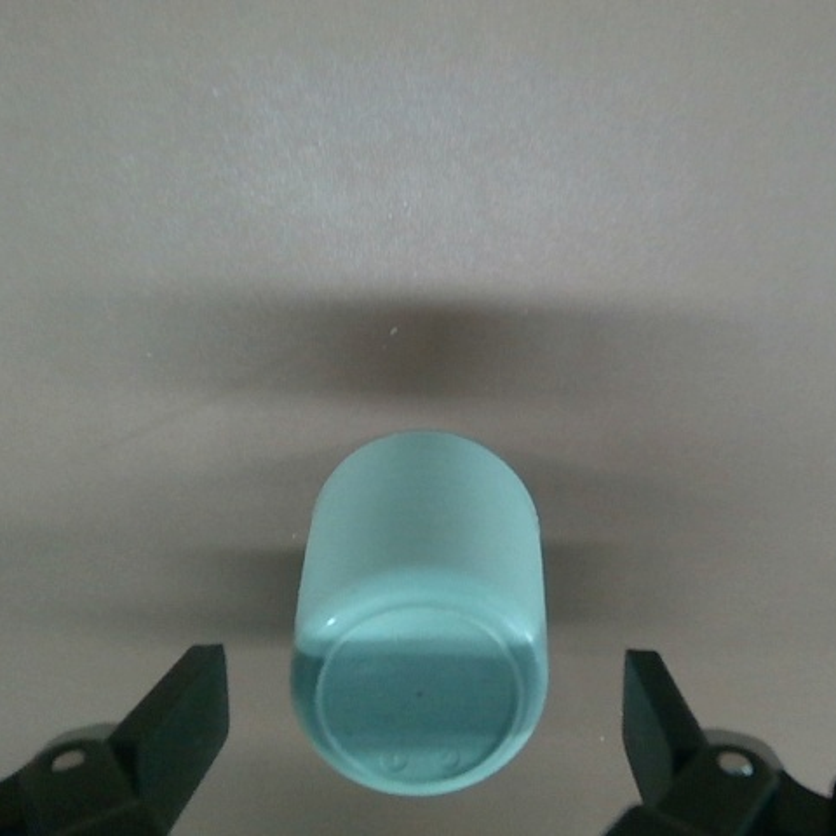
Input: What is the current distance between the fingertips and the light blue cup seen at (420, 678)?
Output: 0.024 m
